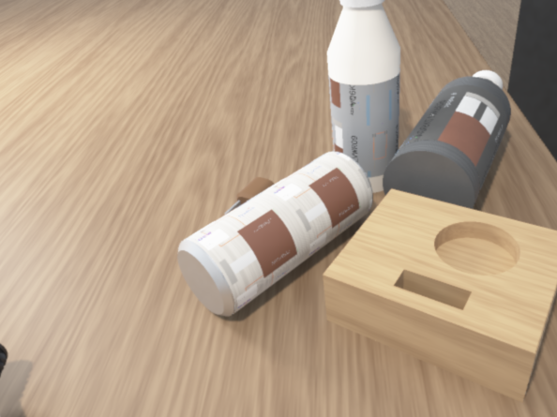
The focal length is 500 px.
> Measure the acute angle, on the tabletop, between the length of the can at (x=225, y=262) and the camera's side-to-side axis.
43°.
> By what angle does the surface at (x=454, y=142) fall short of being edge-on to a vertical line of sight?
69°.
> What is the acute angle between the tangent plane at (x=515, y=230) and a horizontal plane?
0°.
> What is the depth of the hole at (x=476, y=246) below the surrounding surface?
1.3 cm.
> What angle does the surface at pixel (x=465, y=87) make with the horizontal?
4°.
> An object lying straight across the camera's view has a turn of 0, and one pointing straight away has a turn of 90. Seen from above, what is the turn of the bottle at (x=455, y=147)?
60°.
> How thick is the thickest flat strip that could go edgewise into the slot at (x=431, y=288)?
1.4 cm.
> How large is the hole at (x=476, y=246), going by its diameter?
4.6 cm.
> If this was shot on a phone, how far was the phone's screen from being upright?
36°.
